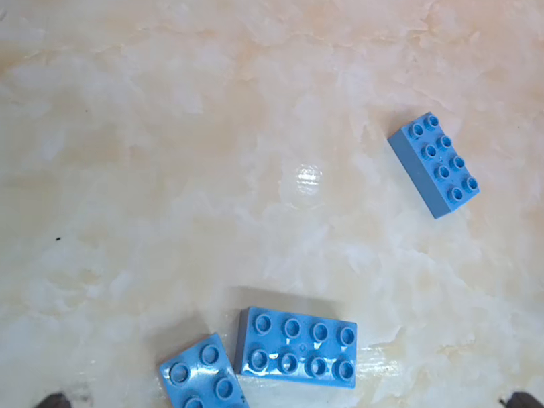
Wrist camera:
<question>What's the z-distance of the spot at pixel (x=517, y=292) from the camera? Answer in meters. Use a full sentence.</question>
<answer>The camera's distance to the spot at pixel (x=517, y=292) comes out to 0.319 m.</answer>
<question>Depth of the spot at pixel (x=94, y=330) from the viewer? Answer in meters. Use a full sentence.</question>
<answer>In camera coordinates, the spot at pixel (x=94, y=330) has a depth of 0.240 m.</answer>
<question>For this image, is the camera closer to the spot at pixel (x=520, y=105) or not, when compared with the spot at pixel (x=453, y=168)?</question>
<answer>No</answer>
<question>please estimate depth for the spot at pixel (x=206, y=241)
Answer in meters. Use a full sentence.</question>
<answer>Looking through the camera, the spot at pixel (x=206, y=241) is about 0.268 m away.</answer>
